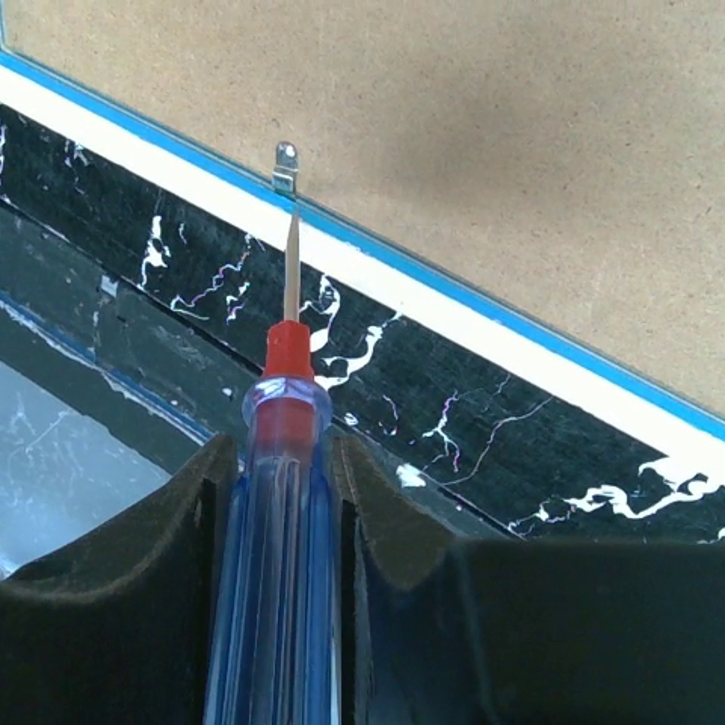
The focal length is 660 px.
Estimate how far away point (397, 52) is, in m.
0.173
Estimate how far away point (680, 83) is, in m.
0.149
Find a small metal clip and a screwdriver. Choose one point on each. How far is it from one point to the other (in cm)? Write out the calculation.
Small metal clip: at (284, 151), depth ≈ 20.7 cm
Screwdriver: at (275, 615), depth ≈ 11.1 cm
Offset across the image ≈ 11.1 cm
Depth offset = 20.7 − 11.1 = 9.6 cm
Straight-line distance = √(offset across the image² + depth offset²) = √(11.1² + 9.6²) = 14.7 cm
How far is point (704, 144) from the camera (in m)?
0.155
